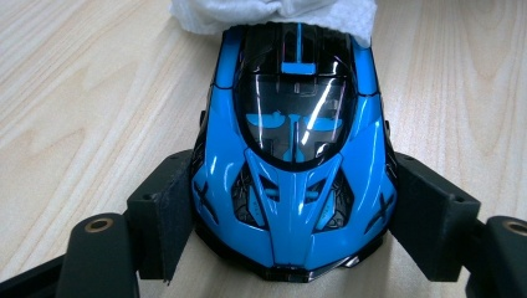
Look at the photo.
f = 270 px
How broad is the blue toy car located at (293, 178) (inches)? 2.4
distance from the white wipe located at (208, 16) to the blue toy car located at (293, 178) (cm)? 6.5
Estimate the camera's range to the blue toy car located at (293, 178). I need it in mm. 75
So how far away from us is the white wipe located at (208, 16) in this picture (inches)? 3.8
